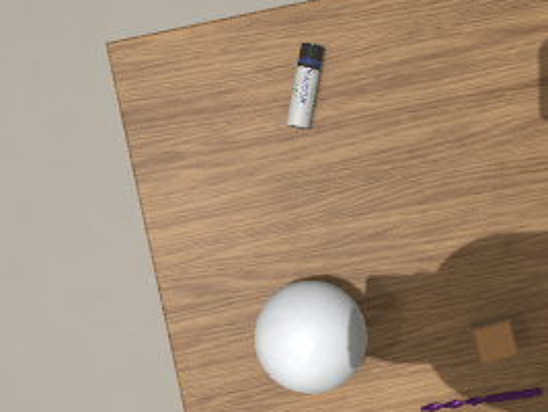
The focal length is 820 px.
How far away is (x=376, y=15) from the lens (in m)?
0.508

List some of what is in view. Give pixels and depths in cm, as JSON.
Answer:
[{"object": "battery", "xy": [304, 85], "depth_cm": 49.6}, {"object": "ball", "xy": [310, 337], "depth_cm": 44.5}, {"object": "cube", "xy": [493, 339], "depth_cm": 48.5}]

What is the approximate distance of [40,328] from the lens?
1438 millimetres

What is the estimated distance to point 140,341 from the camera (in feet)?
4.697

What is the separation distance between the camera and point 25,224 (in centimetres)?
143.6
